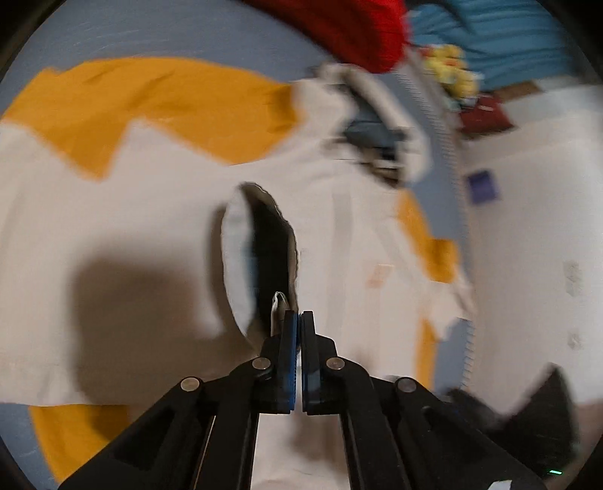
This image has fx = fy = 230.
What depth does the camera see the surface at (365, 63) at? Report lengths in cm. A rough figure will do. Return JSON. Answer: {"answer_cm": 40}
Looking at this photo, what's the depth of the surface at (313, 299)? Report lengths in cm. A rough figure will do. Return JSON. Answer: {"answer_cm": 23}
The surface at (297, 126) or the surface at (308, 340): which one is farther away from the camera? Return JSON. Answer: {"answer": "surface at (297, 126)"}
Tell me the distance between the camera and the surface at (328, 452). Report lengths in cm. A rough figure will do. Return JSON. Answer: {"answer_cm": 21}
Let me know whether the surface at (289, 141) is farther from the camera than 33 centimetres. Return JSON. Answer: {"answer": false}
